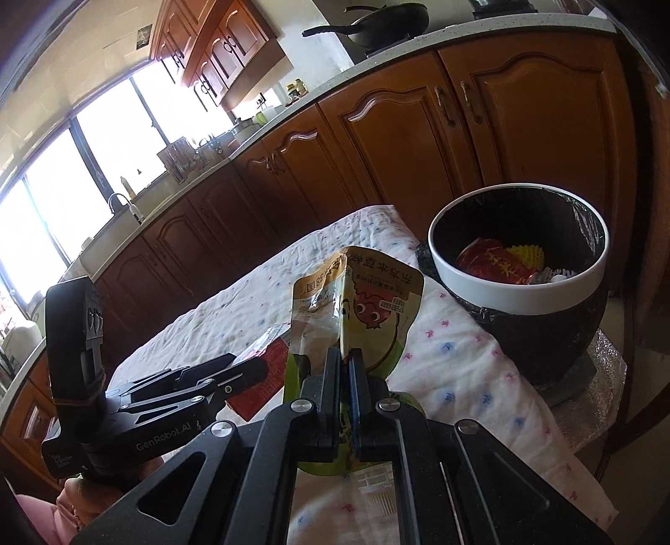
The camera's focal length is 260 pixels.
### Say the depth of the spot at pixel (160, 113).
About 1.31 meters

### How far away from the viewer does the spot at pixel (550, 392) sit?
About 0.15 meters

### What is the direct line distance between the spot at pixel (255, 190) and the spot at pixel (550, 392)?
About 1.52 meters

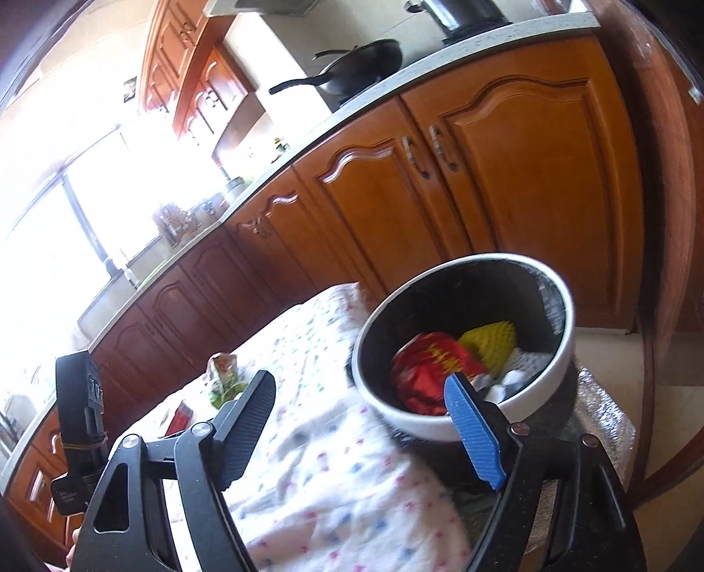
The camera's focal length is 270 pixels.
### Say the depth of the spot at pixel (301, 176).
About 0.75 meters

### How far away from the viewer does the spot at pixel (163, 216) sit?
About 1.40 meters

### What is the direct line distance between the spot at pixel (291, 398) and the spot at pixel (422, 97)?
About 0.55 meters

